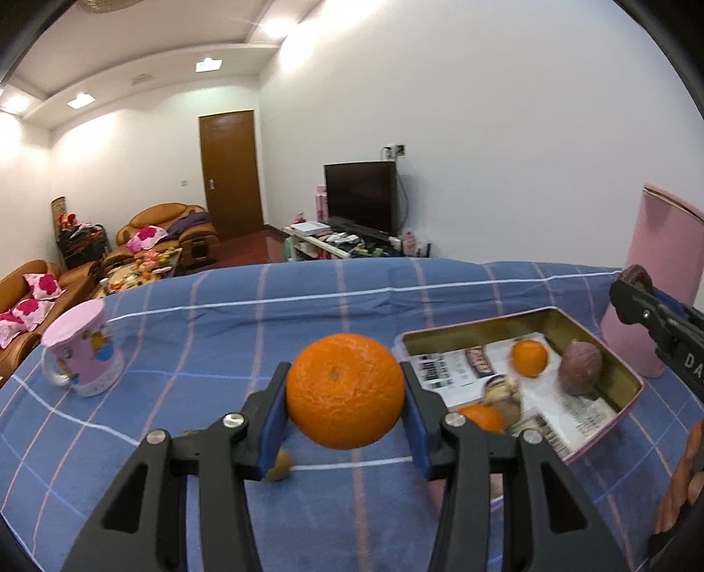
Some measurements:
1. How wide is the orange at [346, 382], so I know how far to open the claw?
approx. 44 mm
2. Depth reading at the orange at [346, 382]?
approx. 89 mm
